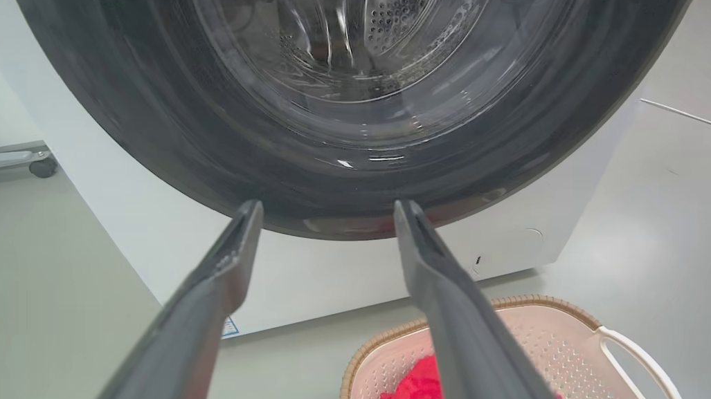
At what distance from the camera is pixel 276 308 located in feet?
1.547

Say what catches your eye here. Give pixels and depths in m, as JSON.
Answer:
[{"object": "basket", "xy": [546, 344], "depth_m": 0.404}, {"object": "caster", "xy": [42, 166], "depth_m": 0.854}]

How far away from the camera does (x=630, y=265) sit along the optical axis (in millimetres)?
663

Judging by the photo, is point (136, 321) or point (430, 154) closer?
point (430, 154)

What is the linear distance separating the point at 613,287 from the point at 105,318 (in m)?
0.897

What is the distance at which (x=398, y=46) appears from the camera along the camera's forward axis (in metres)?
0.319

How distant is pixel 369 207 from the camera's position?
0.339 m

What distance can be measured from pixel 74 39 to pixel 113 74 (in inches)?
1.16

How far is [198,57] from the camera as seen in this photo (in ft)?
0.787

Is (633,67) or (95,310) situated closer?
(633,67)

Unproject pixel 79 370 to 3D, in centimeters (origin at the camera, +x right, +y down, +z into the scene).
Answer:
(-42.9, 27.0, 47.4)

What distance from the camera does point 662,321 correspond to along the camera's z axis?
57.2cm

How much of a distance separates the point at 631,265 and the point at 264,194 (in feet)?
2.335

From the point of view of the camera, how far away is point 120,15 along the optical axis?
0.652ft

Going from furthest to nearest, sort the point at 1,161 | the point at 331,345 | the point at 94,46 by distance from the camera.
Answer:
the point at 1,161
the point at 331,345
the point at 94,46

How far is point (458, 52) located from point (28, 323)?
2.591 feet

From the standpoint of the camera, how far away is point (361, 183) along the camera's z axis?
331mm

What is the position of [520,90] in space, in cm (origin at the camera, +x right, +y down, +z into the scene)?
(15.9, -10.6, 34.0)
